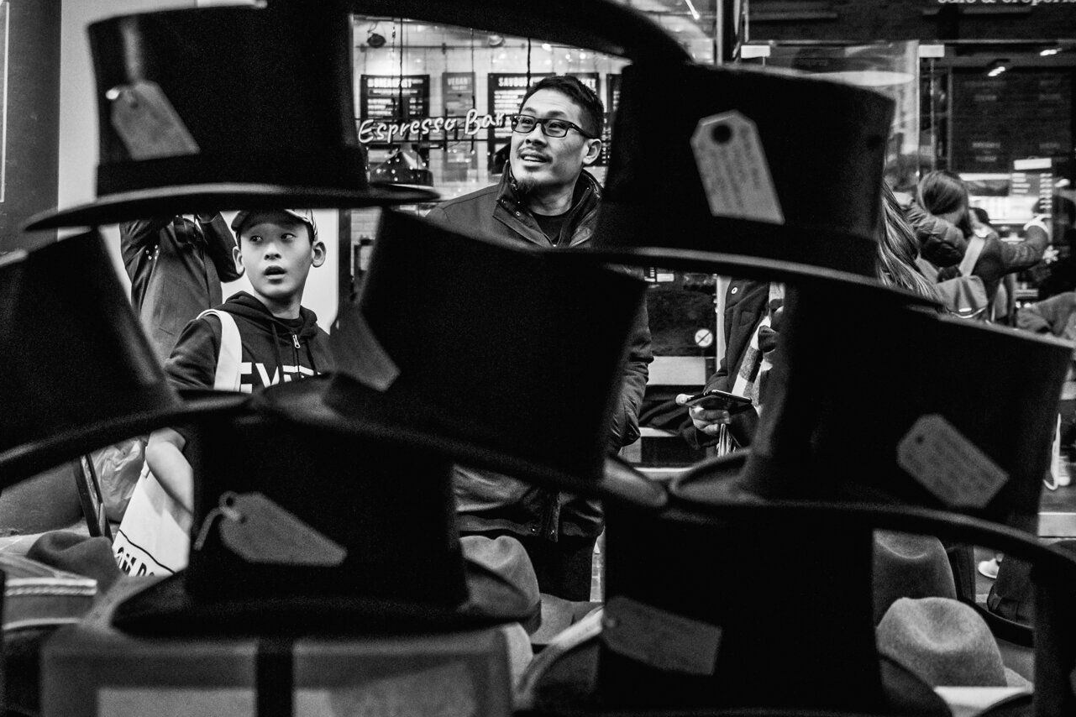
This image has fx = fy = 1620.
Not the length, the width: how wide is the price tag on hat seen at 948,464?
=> About 1.4 inches.
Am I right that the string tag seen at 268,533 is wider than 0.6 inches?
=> Yes.
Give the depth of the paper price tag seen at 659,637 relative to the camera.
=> About 35.2 inches.
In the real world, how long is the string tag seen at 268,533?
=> About 3.1 inches.
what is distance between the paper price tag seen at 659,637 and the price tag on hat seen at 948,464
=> About 7.2 inches.
